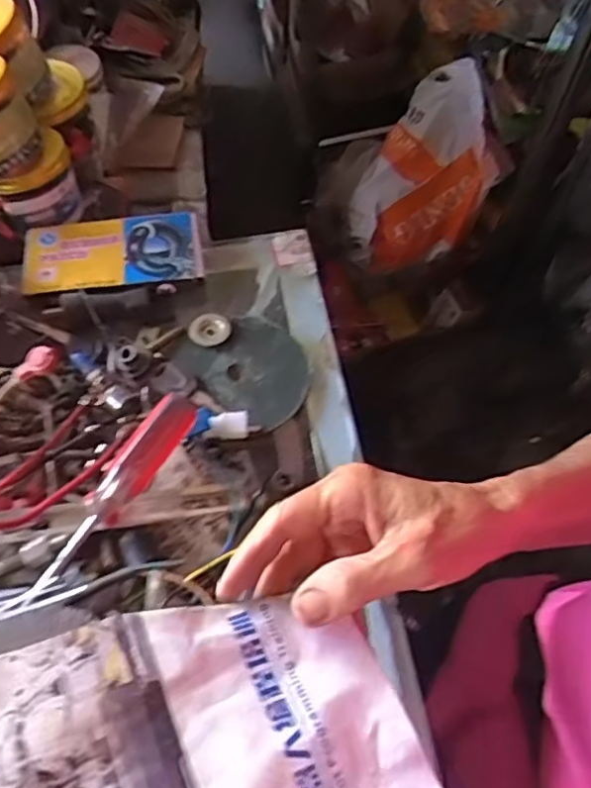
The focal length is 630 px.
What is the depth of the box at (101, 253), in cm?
51.0
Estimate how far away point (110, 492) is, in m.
0.372
